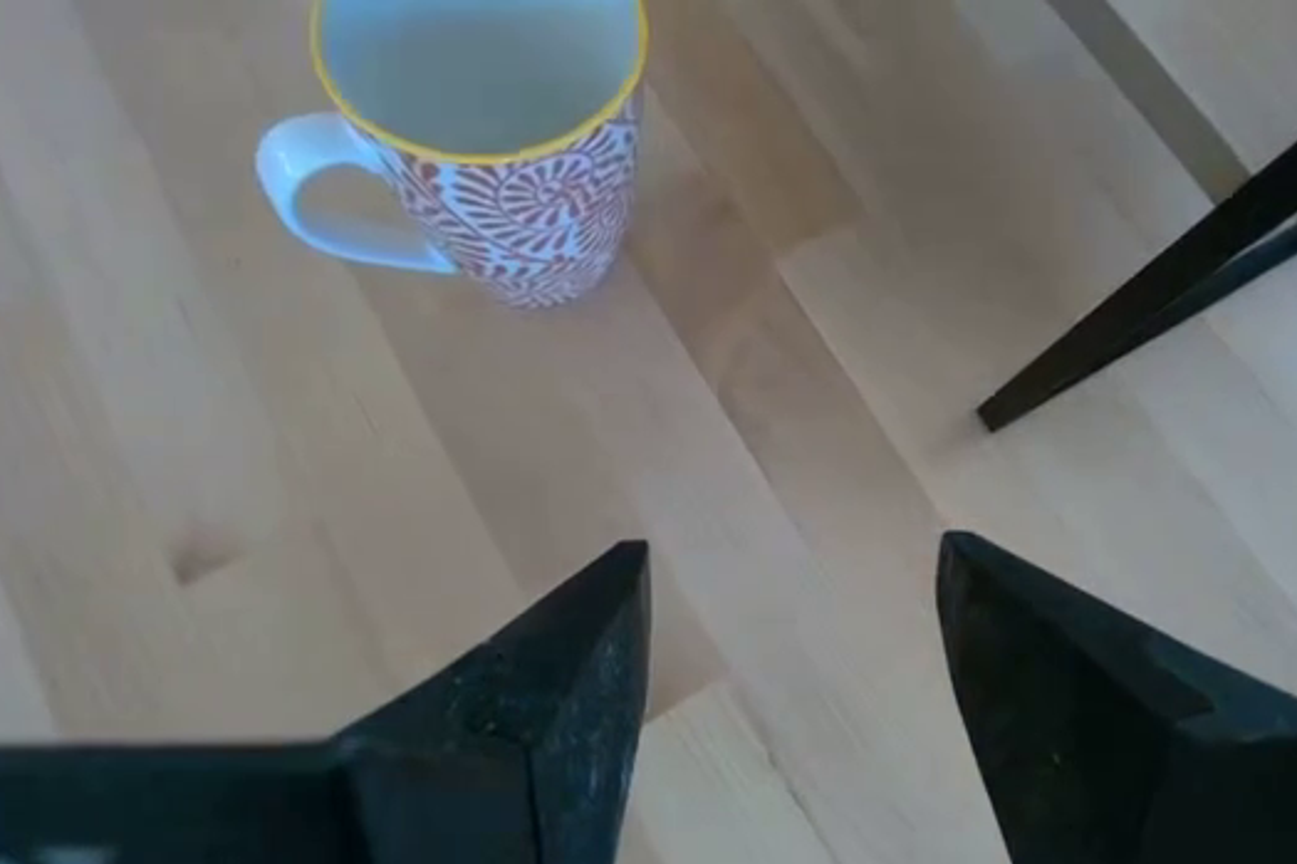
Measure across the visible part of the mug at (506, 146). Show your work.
Actual size ≈ 9.1 cm
Edge pixels: (279, 125), (634, 158)
Apparent size = √((634 − 279)² + (158 − 125)²) = 357 px
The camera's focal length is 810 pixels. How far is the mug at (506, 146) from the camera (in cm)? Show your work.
Distance = focal length × actual size ÷ apparent size = 810 × 9.1 ÷ 357 = 20.6 cm
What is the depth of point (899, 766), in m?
0.261
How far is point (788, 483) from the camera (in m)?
0.286
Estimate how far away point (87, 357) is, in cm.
28.0
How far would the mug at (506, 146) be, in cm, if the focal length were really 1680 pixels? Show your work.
Distance = focal length × actual size ÷ apparent size = 1680 × 9.1 ÷ 357 = 42.8 cm
